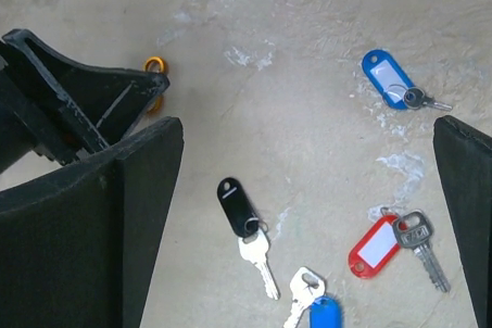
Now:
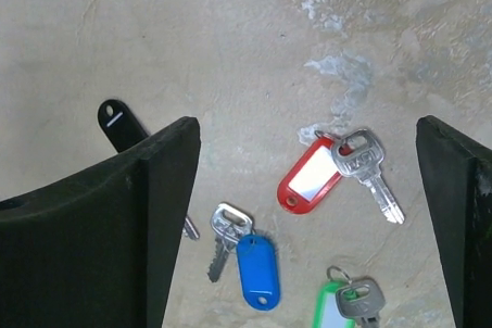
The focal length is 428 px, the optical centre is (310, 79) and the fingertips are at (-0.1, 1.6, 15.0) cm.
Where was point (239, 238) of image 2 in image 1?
[312, 299]
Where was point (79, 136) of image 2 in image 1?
[201, 206]
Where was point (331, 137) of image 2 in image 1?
[393, 214]
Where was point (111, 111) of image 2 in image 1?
[228, 186]
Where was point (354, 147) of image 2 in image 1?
[410, 224]
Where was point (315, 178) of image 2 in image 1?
[378, 249]
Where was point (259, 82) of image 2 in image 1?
[341, 170]
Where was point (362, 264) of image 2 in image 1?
out of view
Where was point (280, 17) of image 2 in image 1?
[361, 125]
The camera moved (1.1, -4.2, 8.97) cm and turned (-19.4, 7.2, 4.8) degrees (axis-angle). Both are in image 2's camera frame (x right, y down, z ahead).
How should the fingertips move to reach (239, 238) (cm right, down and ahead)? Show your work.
Match in image 1: (312, 299)
Lens distortion: small
Without the rotation = (312, 299) rotated by (19.4, -7.2, -4.8) degrees = (271, 140)
Disparity in y = 140 - 238 = -98 px
Pixels from centre = 140 - 79 = 61 px
Depth = (focal length * move down - pixels from centre * move ahead) / disparity = (428 * (-4.2) - 61 * 8.97) / (-98) = (-1797.6 - 547.17) / (-98) = -2344.77 / (-98) = 23.9 cm
Right of the camera = (x - centre x) * depth / focal length = (239 - 310) * 23.9 / 428 = -4.0 cm
Down from the camera = (y - centre y) * depth / focal length = (238 - 79) * 23.9 / 428 = 8.9 cm
Offset = (right, down, depth) - fingertips = (-4.0, 8.9, 23.9) - (-0.1, 1.6, 15.0) = (-3.9, 7.3, 8.9) cm
Is that point where the fingertips would close? no
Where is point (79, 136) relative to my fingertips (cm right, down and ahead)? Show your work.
Match in image 1: (201, 206)
Lens distortion: small
Without the rotation = (201, 206) rotated by (19.4, -7.2, -4.8) degrees = (153, 70)
Disparity in x = 153 - 79 = 74 px
Pixels from centre = 153 - 310 = -157 px
Depth = (focal length * move right - pixels from centre * move ahead) / disparity = (428 * 1.1 - (-157) * 8.97) / 74 = (470.8 - (-1408.29)) / 74 = 1879.09 / 74 = 25.4 cm
Right of the camera = (x - centre x) * depth / focal length = (79 - 310) * 25.4 / 428 = -13.7 cm
Down from the camera = (y - centre y) * depth / focal length = (136 - 79) * 25.4 / 428 = 3.4 cm
Offset = (right, down, depth) - fingertips = (-13.7, 3.4, 25.4) - (-0.1, 1.6, 15.0) = (-13.6, 1.8, 10.4) cm
Is that point where the fingertips would close? no
